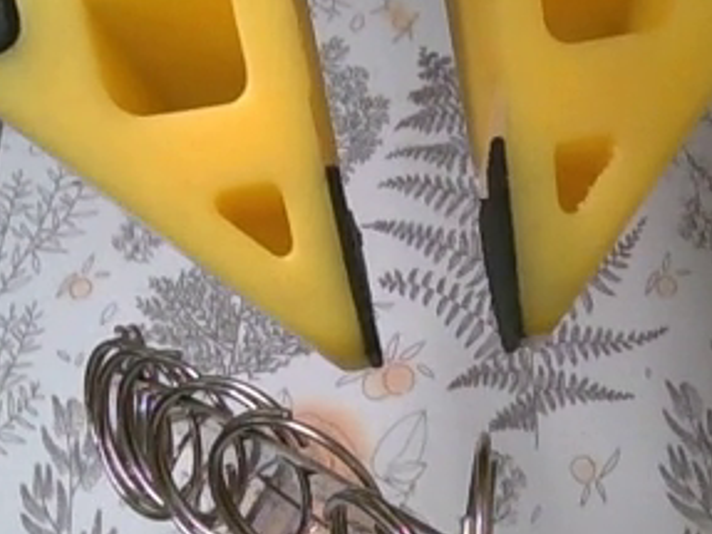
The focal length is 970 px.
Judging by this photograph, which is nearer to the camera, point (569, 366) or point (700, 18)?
point (700, 18)

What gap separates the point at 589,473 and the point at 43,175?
8.69 inches

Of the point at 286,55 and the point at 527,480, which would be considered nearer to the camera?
the point at 286,55

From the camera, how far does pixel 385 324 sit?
13.10 inches

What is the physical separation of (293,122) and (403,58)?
31.6 cm

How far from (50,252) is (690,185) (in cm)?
23.3

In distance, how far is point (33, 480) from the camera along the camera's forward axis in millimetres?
314

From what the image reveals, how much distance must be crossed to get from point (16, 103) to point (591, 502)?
0.861ft

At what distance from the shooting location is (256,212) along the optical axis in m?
0.08

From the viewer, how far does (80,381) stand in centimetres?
32.8

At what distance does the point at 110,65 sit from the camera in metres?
0.08

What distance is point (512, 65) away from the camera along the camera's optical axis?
0.237ft

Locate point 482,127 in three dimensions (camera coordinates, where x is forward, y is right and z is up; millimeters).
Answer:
(84, 11, 12)

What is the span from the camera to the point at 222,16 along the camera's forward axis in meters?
0.08

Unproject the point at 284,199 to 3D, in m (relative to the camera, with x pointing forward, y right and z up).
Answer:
(0.076, -0.005, 0.005)

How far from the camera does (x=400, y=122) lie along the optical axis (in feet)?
1.21

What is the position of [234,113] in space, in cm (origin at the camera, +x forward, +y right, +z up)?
(7.5, -0.9, 1.2)

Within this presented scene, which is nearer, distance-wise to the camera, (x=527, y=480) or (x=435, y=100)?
(x=527, y=480)

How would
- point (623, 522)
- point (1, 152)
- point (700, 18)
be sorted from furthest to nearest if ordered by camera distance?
point (1, 152) > point (623, 522) > point (700, 18)

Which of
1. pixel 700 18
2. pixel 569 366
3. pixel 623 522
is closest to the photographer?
pixel 700 18

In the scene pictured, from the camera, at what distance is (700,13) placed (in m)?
0.07

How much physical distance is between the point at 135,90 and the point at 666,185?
0.989 feet

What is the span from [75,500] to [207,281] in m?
0.08
